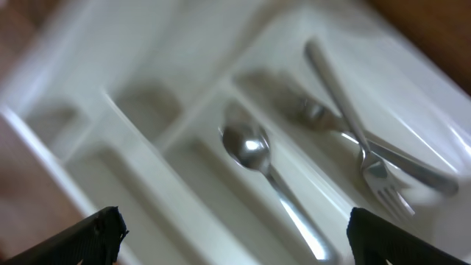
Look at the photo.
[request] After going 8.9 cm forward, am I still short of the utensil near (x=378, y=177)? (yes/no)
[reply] yes
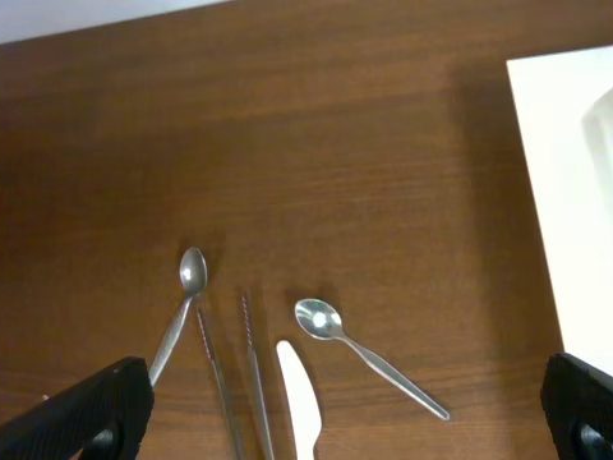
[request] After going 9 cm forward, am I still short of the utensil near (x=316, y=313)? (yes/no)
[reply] yes
